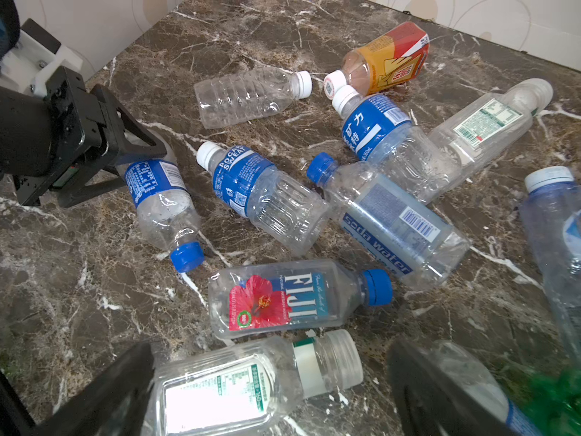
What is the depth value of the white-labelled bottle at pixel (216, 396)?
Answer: The white-labelled bottle at pixel (216, 396) appears at a camera distance of 17.6cm.
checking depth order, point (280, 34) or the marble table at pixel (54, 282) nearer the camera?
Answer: Looking at point (280, 34) and the marble table at pixel (54, 282), what sits nearer the lens is the marble table at pixel (54, 282).
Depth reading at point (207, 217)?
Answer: In camera coordinates, point (207, 217) has a depth of 29.1cm.
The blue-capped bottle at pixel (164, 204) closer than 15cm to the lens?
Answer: no
